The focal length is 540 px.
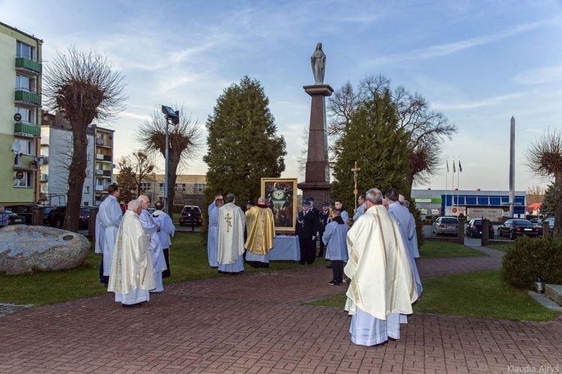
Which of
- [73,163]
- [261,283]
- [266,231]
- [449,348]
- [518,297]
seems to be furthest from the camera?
[73,163]

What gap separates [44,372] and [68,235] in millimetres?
8677

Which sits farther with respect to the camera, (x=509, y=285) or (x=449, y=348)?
(x=509, y=285)

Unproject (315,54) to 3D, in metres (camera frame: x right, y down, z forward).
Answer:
(1.25, -4.84, 19.75)

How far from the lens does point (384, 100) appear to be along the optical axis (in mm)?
21094

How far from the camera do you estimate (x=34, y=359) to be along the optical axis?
237 inches

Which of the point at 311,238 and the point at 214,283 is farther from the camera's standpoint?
the point at 311,238

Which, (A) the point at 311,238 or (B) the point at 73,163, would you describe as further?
(B) the point at 73,163

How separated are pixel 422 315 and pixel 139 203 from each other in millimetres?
4989

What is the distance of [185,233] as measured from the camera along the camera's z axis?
31.4 m

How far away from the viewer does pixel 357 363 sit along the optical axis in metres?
5.94

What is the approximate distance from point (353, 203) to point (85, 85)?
38.9 ft

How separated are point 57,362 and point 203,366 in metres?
1.63

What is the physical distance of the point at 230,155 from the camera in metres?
23.3

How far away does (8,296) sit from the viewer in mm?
9930

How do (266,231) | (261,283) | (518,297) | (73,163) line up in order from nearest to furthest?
1. (518,297)
2. (261,283)
3. (266,231)
4. (73,163)

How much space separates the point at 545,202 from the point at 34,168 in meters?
53.5

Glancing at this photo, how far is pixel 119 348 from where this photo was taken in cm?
650

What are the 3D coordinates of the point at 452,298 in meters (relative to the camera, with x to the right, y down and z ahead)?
(3.17, 2.06, 9.98)

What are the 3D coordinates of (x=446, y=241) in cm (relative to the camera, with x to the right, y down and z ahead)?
(873, 290, 2836)

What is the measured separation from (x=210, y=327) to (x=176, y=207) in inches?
2257

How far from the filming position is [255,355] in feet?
20.4

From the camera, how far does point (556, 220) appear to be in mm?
27594
